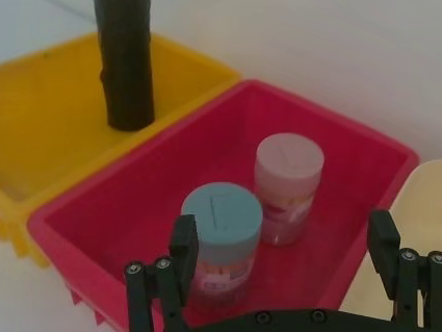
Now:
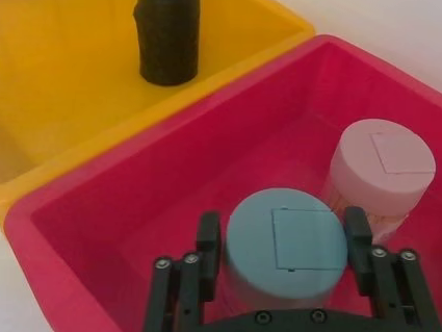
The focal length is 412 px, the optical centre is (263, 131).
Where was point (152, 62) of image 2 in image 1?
[117, 113]
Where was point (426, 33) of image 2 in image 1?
[326, 70]
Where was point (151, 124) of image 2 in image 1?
[122, 154]
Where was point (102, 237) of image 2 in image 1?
[92, 241]
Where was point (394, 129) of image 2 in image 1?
[294, 139]
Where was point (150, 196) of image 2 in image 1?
[125, 208]
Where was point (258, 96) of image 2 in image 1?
[200, 128]
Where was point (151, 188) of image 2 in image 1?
[126, 202]
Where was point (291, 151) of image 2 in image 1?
[233, 169]
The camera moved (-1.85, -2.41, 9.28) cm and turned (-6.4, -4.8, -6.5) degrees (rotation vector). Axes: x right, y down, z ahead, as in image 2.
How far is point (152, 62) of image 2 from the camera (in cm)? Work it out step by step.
Match in image 1: (117, 113)
Lens distortion: small
Corrected for the turn = (117, 113) rotated by (6.4, 4.8, 6.5) degrees = (159, 53)
Disparity in y = 53 − 62 = -9 px, too small to triangulate
Depth ≈ 32.1 cm
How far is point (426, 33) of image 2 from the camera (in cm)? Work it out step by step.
Match in image 1: (326, 70)
Lens distortion: small
Corrected for the turn = (326, 70) rotated by (6.4, 4.8, 6.5) degrees = (373, 30)
Disparity in x = 373 − 426 = -53 px
Pixels from centre = 373 − 263 = 110 px
Depth = (focal length × move right − pixels from centre × move ahead) ÷ disparity = (412 × (-1.85) − 110 × 9.28) ÷ (-53) = (-762.2 − 1020.8) ÷ (-53) = -1783 ÷ (-53) = 33.6 cm
